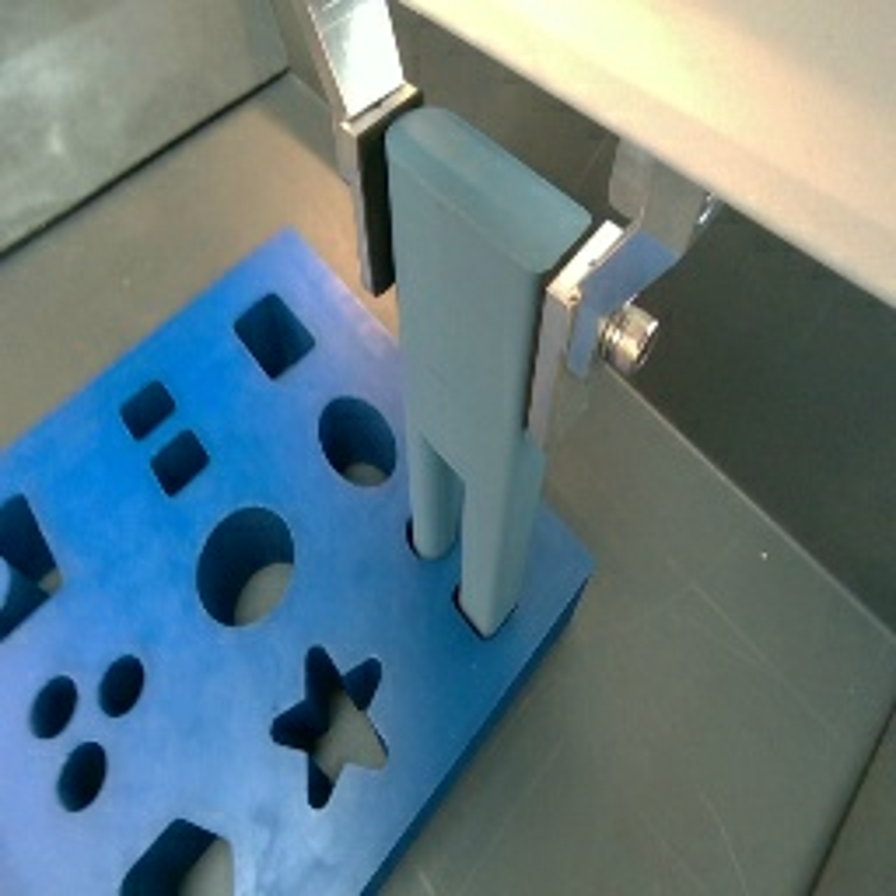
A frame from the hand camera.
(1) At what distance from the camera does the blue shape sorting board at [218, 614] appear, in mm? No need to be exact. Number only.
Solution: 256
